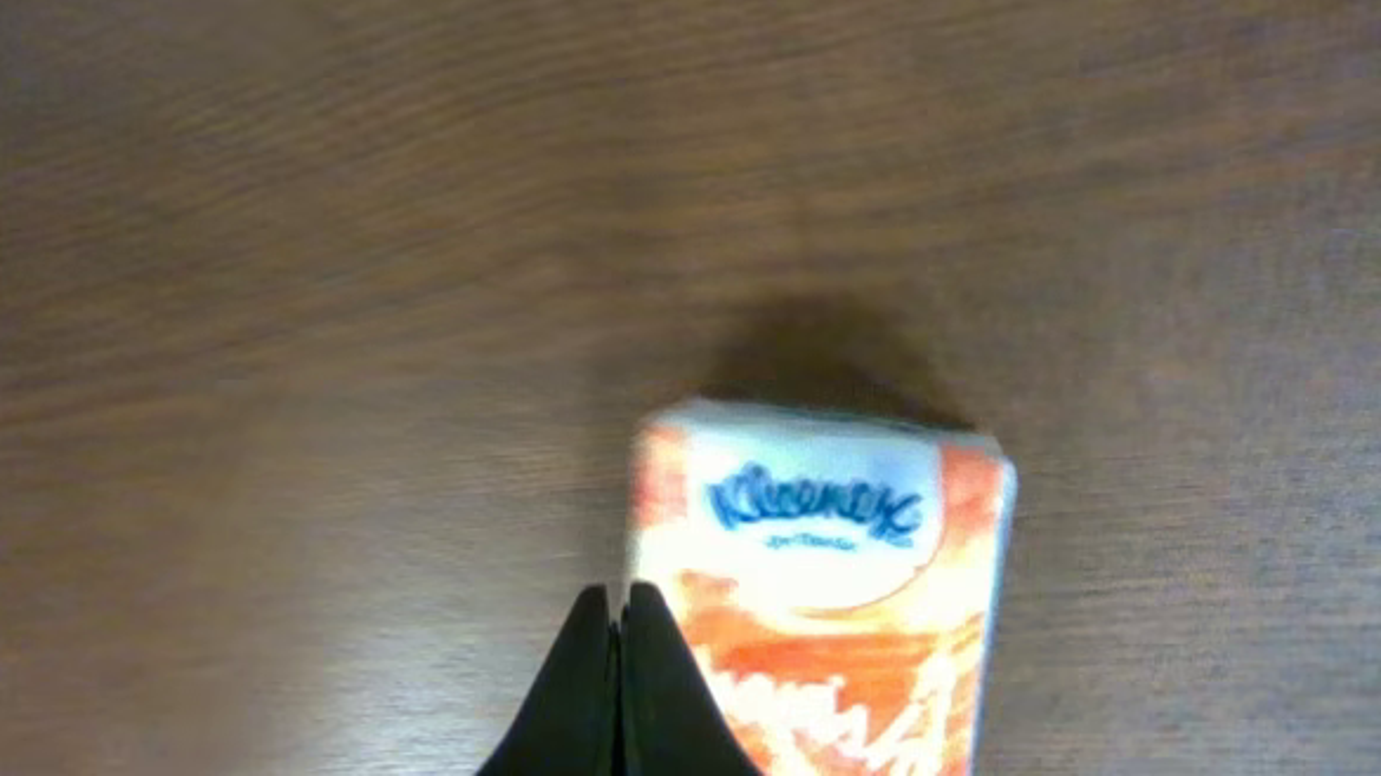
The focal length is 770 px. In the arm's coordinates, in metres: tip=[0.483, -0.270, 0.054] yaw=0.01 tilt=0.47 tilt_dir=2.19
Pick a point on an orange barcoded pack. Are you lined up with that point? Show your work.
Orange barcoded pack: pixel (822, 517)
Spot straight below the gripper: (662, 562)
Error right in the image ≈ 0.023 m
Error up in the image ≈ 0.010 m
Image right, in the arm's axes = (cos(yaw), sin(yaw)) = (cos(0.01), sin(0.01)) = (1.000, 0.010)
Image up, in the arm's axes = (-sin(yaw), cos(yaw)) = (-0.010, 1.000)
Move = error right * image right + error up * image up = 0.023 * (1.000, 0.010) + 0.010 * (-0.010, 1.000) = (0.023, 0.010) m
Goal = tip + move = (0.483, -0.270) + (0.023, 0.010) = (0.506, -0.260) m
Distance to move = sqrt(0.023^2 + 0.010^2) = 0.025 m
Lined up (within 0.02 m)? 0.025 >= 0.02, so no
